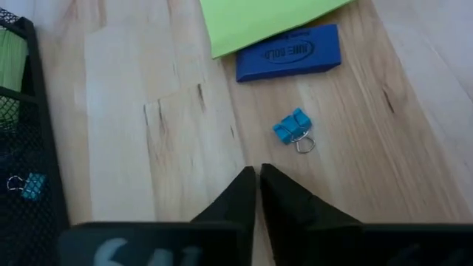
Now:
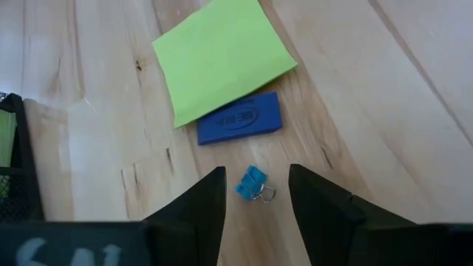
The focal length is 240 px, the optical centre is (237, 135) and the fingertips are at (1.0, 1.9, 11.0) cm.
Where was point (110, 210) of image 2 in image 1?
[129, 149]
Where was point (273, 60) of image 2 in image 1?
out of view
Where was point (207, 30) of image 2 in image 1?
out of view
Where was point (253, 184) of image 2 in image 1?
[295, 127]
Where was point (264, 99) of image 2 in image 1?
[321, 31]
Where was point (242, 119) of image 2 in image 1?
[294, 52]
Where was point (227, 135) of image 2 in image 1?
[273, 70]
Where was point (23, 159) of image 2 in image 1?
[35, 89]
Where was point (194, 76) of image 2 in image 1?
out of view
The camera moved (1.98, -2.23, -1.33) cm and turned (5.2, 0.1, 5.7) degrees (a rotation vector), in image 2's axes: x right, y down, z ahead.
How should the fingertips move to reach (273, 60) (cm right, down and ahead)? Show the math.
Same point in image 1: out of view, so can't triangulate
Estimated depth ~ 13.1 cm
Right of the camera = (x - centre x) * depth / focal length = (273 - 237) * 13.1 / 240 = 2.0 cm
Down from the camera = (y - centre y) * depth / focal length = (60 - 135) * 13.1 / 240 = -4.1 cm
Offset = (right, down, depth) - fingertips = (2.0, -4.1, 13.1) - (1.0, 1.9, 11.0) = (1.0, -6.0, 2.1) cm
Between the fingers? no
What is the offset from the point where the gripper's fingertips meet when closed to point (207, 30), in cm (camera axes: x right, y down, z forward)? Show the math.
Same point in image 1: out of view, so can't triangulate
Estimated depth ~ 15.3 cm
Right of the camera = (x - centre x) * depth / focal length = (207 - 237) * 15.3 / 240 = -1.9 cm
Down from the camera = (y - centre y) * depth / focal length = (30 - 135) * 15.3 / 240 = -6.7 cm
Offset = (right, down, depth) - fingertips = (-1.9, -6.7, 15.3) - (1.0, 1.9, 11.0) = (-2.9, -8.6, 4.3) cm
Between the fingers? no
